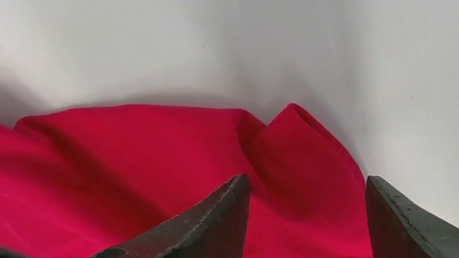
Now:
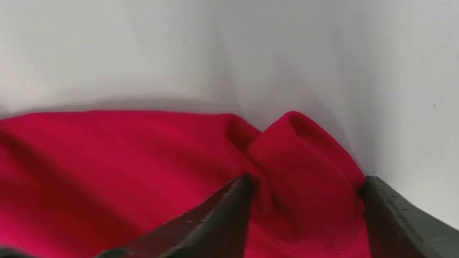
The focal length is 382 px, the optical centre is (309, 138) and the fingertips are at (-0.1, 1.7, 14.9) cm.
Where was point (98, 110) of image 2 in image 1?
[128, 105]
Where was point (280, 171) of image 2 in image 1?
[284, 159]
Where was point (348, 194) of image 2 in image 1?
[345, 180]
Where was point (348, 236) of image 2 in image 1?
[346, 217]
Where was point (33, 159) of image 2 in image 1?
[73, 146]
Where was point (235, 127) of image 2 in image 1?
[243, 120]
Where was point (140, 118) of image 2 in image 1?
[165, 109]
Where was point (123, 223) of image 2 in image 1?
[147, 202]
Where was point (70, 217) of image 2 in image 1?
[102, 197]
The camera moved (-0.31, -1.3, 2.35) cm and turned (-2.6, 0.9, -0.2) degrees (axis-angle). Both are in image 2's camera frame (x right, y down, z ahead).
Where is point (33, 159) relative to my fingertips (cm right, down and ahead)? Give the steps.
In image 1: (73, 146)
Lens distortion: small
Without the rotation = (73, 146) rotated by (2.6, -0.9, 0.2) degrees = (65, 128)
Parallax in x = 65 - 33 = 32 px
Pixels from centre = 65 - 309 = -244 px
Depth = (focal length × move right - pixels from centre × move ahead) / parallax = (382 × (-0.31) - (-244) × 2.35) / 32 = (-118.42 - (-573.4)) / 32 = 454.98 / 32 = 14.2 cm
Right of the camera = (x - centre x) × depth / focal length = (33 - 309) × 14.2 / 382 = -10.3 cm
Down from the camera = (y - centre y) × depth / focal length = (159 - 138) × 14.2 / 382 = 0.8 cm
From the fingertips = (right, down, depth) - fingertips = (-10.3, 0.8, 14.2) - (-0.1, 1.7, 14.9) = (-10.2, -0.9, -0.7) cm
Between the fingers? no
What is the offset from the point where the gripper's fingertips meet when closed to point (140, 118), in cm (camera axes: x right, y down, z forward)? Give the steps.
In image 1: (165, 109)
Lens distortion: small
Without the rotation = (165, 109) rotated by (2.6, -0.9, 0.2) degrees = (158, 91)
Parallax in y = 91 - 118 = -27 px
Pixels from centre = 91 - 138 = -47 px
Depth = (focal length × move down - pixels from centre × move ahead) / parallax = (382 × (-1.3) - (-47) × 2.35) / (-27) = (-496.6 - (-110.45)) / (-27) = -386.15 / (-27) = 14.3 cm
Right of the camera = (x - centre x) × depth / focal length = (140 - 309) × 14.3 / 382 = -6.3 cm
Down from the camera = (y - centre y) × depth / focal length = (118 - 138) × 14.3 / 382 = -0.7 cm
From the fingertips = (right, down, depth) - fingertips = (-6.3, -0.7, 14.3) - (-0.1, 1.7, 14.9) = (-6.2, -2.4, -0.6) cm
Between the fingers? no
